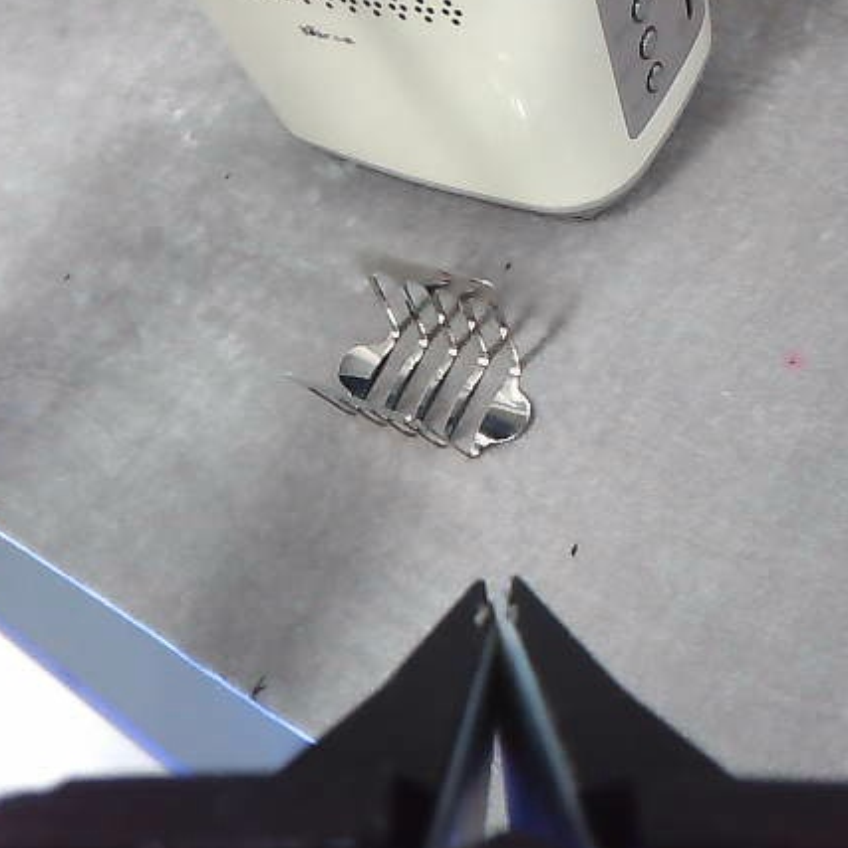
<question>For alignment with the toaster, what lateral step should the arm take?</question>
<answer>0.5 cm to the right.</answer>
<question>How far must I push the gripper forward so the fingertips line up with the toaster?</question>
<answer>30.7 cm.</answer>
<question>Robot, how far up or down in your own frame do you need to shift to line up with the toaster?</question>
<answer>7.3 cm up.</answer>
